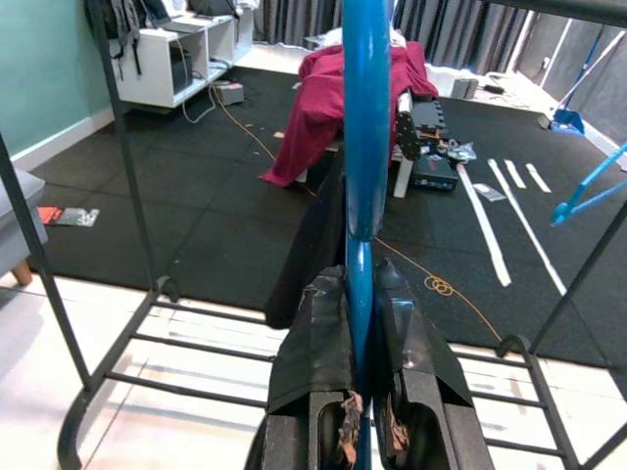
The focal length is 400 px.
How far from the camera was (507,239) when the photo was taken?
152.1cm

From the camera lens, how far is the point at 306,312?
0.079m

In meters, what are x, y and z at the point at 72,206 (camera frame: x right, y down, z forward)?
(-0.866, -0.085, 1.402)

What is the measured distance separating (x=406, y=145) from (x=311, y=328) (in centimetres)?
131.0

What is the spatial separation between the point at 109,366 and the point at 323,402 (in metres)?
0.902

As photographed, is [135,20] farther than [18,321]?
Yes

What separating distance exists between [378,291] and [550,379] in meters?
1.210

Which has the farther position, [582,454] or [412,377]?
[582,454]

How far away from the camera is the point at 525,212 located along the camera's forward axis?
1.696 metres

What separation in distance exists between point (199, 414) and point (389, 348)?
0.931 m

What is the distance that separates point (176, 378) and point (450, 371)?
99.2 cm

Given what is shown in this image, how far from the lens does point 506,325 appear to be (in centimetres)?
116.8

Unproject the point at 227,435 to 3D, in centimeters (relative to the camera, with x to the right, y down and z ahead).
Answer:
(-18.7, 44.1, 84.5)

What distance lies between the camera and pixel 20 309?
1.042 metres

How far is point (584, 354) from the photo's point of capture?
111.8cm

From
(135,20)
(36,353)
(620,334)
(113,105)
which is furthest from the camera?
(135,20)

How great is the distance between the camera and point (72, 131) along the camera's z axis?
1.729 meters

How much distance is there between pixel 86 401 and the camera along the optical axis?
0.756m

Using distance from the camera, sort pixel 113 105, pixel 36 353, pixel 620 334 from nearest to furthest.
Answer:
pixel 113 105 < pixel 36 353 < pixel 620 334

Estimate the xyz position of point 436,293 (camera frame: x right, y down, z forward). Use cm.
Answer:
(38.3, 19.9, 124.3)

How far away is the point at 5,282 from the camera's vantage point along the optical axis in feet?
3.619

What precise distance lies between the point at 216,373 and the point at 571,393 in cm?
91.3

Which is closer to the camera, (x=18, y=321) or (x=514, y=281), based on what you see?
(x=18, y=321)
